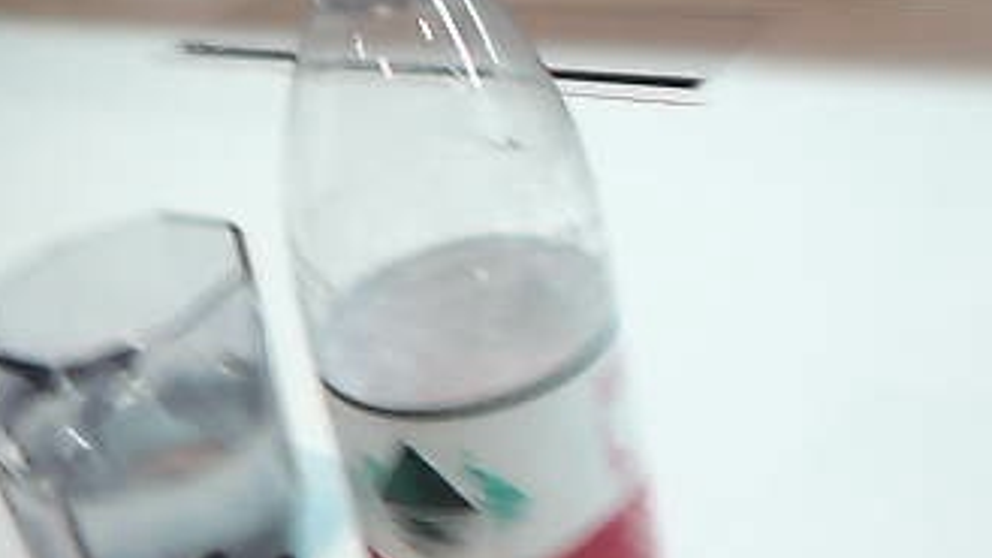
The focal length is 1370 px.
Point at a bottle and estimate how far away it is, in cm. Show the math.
Position in the image: (444, 230)
Edge pixels: (309, 330), (608, 275)
Size in the image = √((608 − 309)² + (330 − 275)²) = 304 px
True size ≈ 5.8 cm
Distance from the camera = focal length × true size ÷ size in the image = 1370 × 5.8 ÷ 304 = 26.1 cm
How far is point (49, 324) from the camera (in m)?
0.408
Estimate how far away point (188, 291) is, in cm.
41.7
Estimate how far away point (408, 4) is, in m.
0.247
